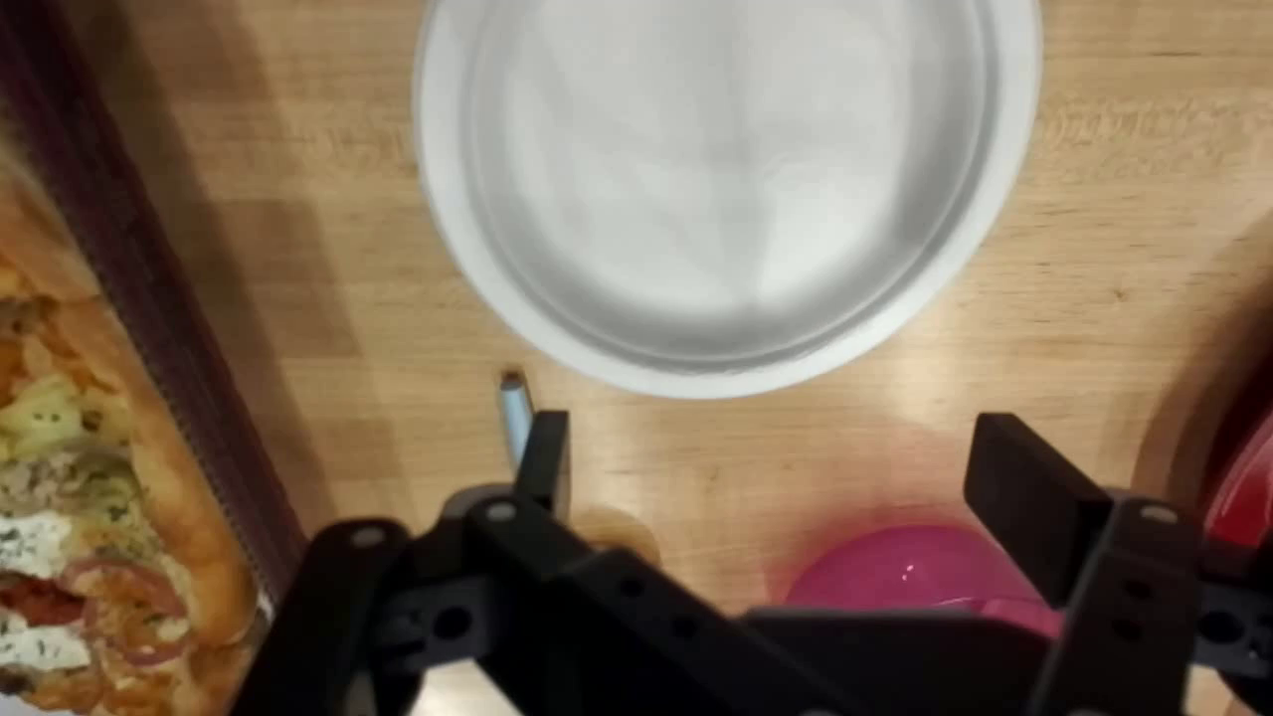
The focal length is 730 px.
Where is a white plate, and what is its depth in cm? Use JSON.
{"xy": [726, 179], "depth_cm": 20.8}
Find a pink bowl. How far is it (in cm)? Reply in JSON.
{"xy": [895, 571], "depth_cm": 26.7}
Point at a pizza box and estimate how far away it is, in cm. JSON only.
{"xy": [150, 260], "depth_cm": 19.2}
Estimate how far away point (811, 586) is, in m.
0.287
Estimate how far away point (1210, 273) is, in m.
0.235
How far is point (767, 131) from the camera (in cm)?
20.1
